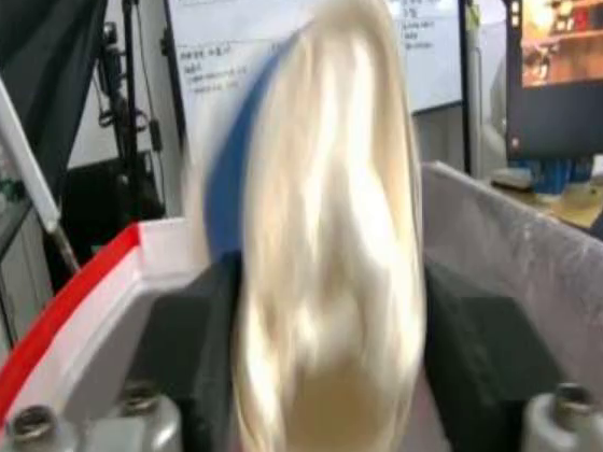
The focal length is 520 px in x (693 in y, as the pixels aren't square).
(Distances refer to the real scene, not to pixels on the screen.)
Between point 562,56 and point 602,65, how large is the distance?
80 millimetres

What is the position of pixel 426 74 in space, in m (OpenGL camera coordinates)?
(0.643, 0.581, -2.760)

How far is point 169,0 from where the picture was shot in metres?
2.192

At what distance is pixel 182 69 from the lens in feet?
7.377

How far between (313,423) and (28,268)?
7.028ft

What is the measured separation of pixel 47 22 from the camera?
1.036 meters

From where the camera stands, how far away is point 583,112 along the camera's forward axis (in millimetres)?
1207

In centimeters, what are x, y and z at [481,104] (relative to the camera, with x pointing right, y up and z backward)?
(96.0, 48.1, -286.0)

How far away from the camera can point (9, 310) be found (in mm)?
1629

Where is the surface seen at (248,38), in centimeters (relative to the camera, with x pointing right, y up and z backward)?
(-23.9, 61.8, -233.8)

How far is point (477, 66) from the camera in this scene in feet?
9.276

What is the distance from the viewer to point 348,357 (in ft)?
0.390

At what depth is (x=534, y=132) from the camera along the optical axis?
1269 mm

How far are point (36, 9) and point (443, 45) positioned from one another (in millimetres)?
2136

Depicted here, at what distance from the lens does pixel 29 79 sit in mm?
1003
